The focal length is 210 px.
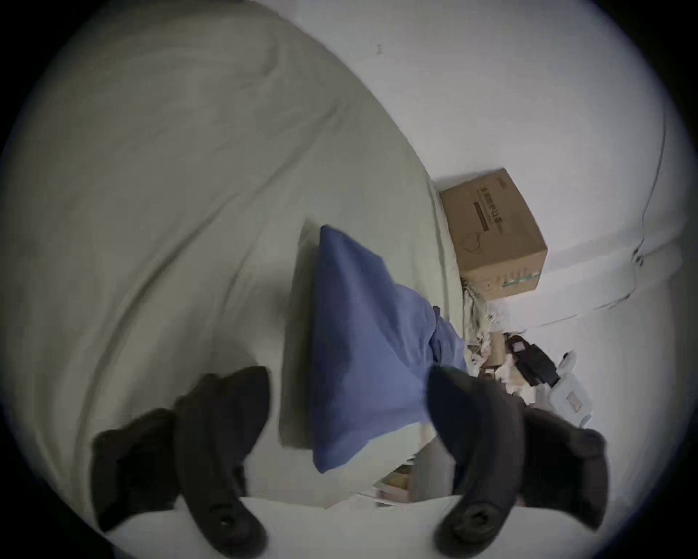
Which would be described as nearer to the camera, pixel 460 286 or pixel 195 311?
pixel 195 311

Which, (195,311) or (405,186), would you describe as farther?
(405,186)

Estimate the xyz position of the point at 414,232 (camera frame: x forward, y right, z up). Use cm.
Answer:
(43.0, 14.2, 10.6)

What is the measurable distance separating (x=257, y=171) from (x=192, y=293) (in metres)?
0.108

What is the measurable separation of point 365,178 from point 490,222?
957mm

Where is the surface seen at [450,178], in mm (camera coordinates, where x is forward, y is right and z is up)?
(1082, 626, 630)

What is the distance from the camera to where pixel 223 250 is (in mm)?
113

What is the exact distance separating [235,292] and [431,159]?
1231mm

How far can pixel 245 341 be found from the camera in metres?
0.112

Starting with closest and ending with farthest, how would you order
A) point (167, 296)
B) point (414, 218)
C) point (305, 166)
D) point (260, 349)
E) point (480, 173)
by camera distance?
point (167, 296) < point (260, 349) < point (305, 166) < point (414, 218) < point (480, 173)

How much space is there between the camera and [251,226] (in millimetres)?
133

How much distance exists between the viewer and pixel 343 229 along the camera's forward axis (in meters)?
0.219

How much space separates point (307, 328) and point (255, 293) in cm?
4.8

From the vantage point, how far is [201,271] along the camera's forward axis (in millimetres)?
98

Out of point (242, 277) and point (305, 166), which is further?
point (305, 166)

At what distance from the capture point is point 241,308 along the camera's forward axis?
11.5 cm

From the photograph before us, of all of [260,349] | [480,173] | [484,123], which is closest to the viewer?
[260,349]

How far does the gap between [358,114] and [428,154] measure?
30.08 inches

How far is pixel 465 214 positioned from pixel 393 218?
3.052ft

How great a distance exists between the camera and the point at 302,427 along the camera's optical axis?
0.408ft

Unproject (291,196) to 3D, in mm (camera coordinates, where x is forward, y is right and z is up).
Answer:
(168, -51, 74)

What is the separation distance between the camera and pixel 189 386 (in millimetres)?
75

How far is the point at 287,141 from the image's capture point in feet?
0.584
